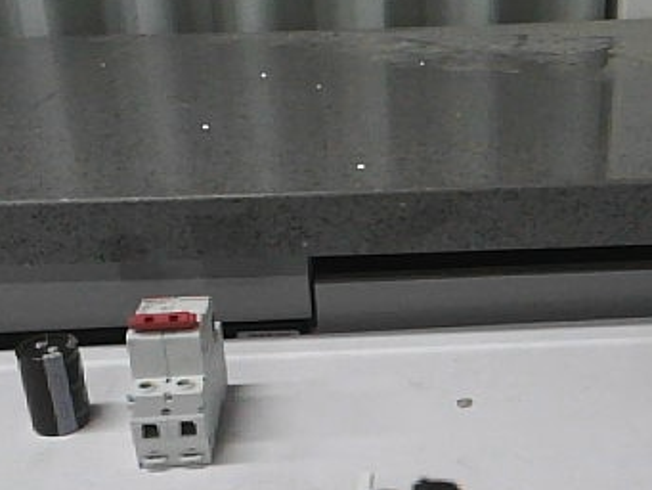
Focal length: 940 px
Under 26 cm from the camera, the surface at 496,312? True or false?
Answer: False
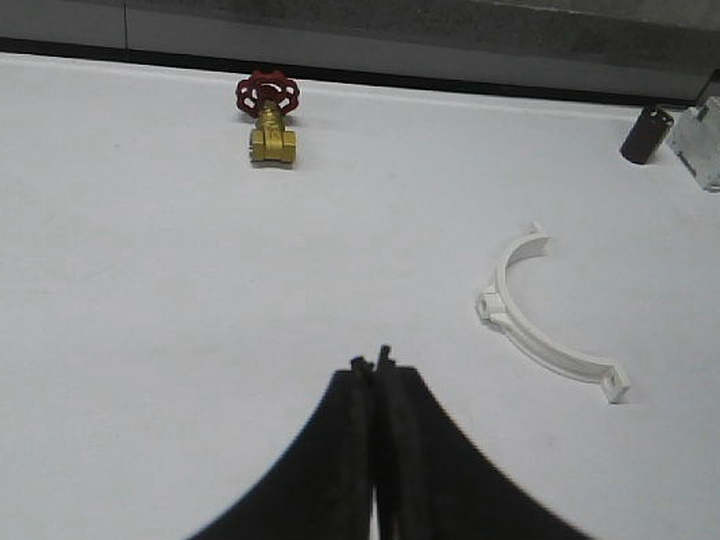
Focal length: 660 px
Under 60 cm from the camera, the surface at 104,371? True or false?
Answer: True
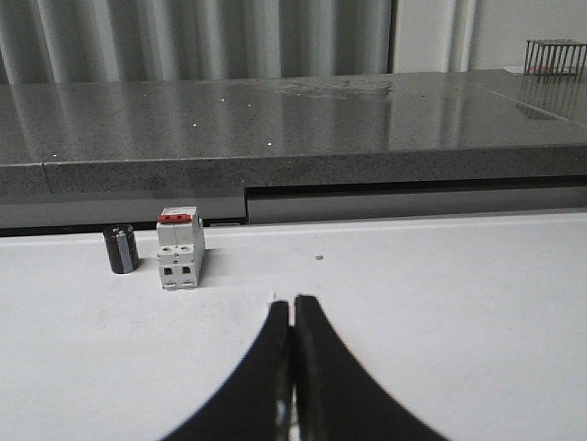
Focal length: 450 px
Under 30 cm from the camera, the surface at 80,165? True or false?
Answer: False
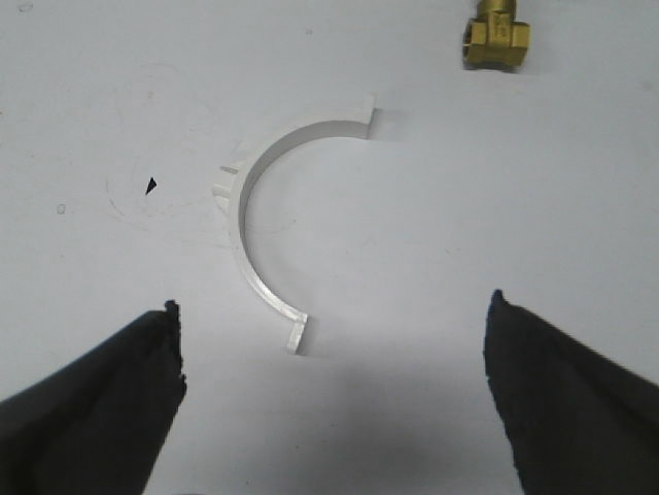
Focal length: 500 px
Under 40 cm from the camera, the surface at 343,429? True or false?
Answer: True
